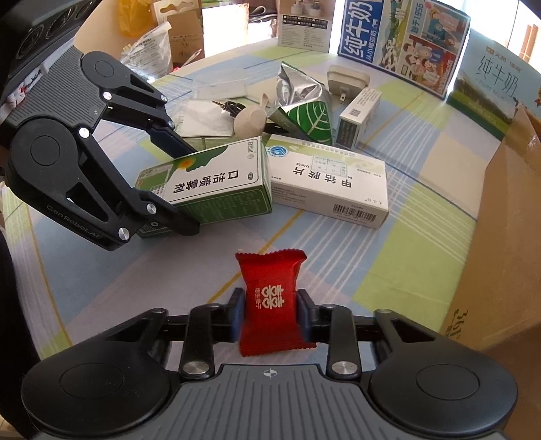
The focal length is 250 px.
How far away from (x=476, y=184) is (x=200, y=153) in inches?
13.47

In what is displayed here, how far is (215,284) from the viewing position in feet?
0.582

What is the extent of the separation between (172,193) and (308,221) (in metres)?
0.112

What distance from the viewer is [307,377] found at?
54 millimetres

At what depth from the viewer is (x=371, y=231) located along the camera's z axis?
0.684ft

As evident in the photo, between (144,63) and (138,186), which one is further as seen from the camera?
(144,63)

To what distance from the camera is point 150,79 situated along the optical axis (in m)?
0.891

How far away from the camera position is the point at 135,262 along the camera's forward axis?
0.604 feet

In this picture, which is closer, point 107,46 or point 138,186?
point 138,186

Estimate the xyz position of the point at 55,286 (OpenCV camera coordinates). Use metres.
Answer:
(-0.194, 0.047, 0.166)

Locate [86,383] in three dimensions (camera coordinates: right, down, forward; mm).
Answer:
(-44, 36, 41)

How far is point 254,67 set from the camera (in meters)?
0.417

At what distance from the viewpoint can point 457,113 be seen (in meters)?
0.378

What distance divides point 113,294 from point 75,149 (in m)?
0.116

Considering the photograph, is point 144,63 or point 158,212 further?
point 144,63

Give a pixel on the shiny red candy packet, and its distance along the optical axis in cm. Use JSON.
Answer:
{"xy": [271, 301], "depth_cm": 13.0}

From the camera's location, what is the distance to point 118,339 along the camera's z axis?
6.7 centimetres

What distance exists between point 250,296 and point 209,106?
21.2 centimetres
